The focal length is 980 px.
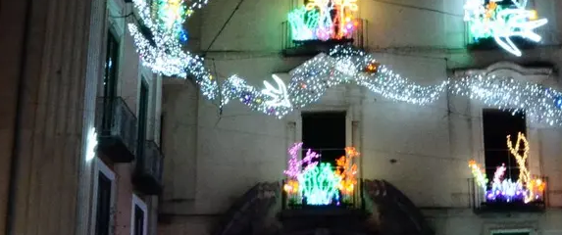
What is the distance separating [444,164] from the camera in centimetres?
2217

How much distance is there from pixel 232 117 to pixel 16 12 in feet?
25.2

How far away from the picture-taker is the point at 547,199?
21.6 metres

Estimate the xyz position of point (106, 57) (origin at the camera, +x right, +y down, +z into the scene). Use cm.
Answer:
(-302, -105, 1782)

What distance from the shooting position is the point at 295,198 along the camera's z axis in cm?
2176

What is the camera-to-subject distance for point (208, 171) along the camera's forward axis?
22791 millimetres

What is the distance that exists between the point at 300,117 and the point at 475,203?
452cm

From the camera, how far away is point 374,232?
21.3m

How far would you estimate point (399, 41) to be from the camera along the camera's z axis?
75.8 ft

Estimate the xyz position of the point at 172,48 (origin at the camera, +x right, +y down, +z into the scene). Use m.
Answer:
(-2.24, -1.44, 21.05)

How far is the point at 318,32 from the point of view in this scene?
75.7 ft

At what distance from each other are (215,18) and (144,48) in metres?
3.90

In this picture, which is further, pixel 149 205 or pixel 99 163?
pixel 149 205

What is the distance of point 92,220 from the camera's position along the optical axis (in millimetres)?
16813

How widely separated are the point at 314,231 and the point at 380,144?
8.82 feet

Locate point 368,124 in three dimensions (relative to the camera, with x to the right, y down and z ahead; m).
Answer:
(2.03, 0.17, 22.65)

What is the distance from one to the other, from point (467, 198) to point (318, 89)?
428 centimetres

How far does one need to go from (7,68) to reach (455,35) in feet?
36.1

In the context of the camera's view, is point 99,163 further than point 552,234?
No

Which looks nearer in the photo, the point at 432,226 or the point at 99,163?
the point at 99,163

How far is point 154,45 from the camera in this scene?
20.5m
